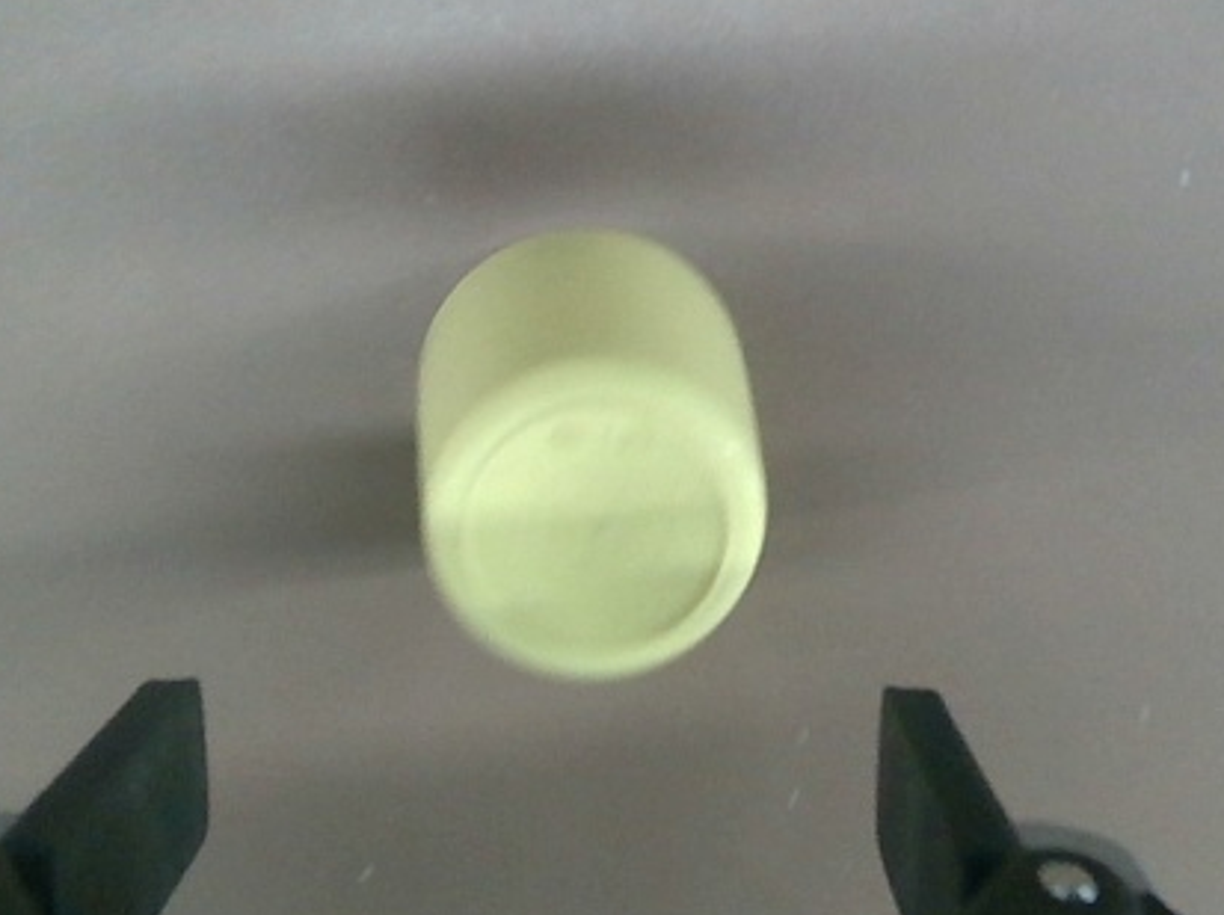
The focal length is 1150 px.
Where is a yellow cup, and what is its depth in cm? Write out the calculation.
Pixel: (594, 487)
Edges: (422, 464), (757, 444)
Apparent size = √((757 - 422)² + (464 - 444)²) = 336 px
Actual size ≈ 5.6 cm
Depth = focal length × actual size / apparent size = 1150 × 5.6 / 336 = 19.2 cm
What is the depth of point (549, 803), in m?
0.29
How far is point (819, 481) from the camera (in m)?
0.28
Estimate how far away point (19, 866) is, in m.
0.11
